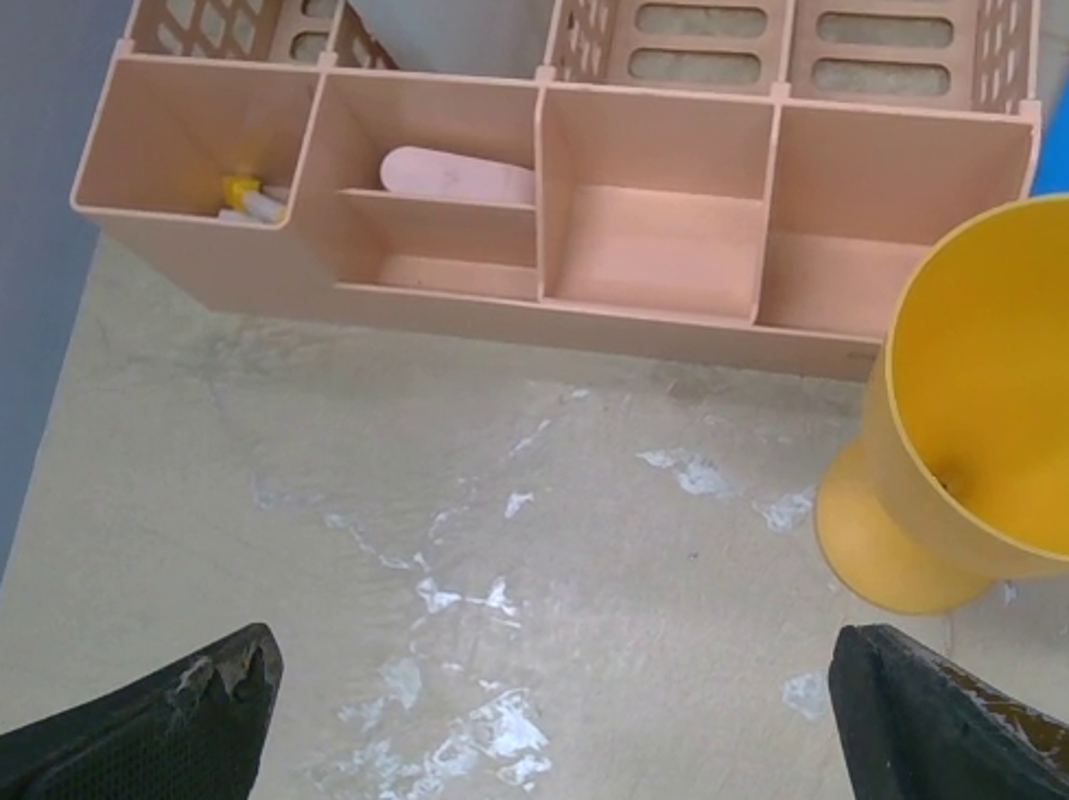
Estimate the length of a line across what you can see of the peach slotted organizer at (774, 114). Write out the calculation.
Physical size ≈ 33.0 cm
Opposite edges: (81, 166), (1032, 166)
Size in the image = 1032 - 81 = 951 px
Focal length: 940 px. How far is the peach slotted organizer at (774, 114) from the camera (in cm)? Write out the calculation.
Distance = focal length × physical size / size in the image = 940 × 33.0 / 951 = 32.6 cm
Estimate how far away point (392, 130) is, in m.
0.354
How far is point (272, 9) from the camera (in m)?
0.429
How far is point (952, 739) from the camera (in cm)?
11.2
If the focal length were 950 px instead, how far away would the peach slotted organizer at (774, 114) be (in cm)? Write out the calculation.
Distance = focal length × physical size / size in the image = 950 × 33.0 / 951 = 33.0 cm
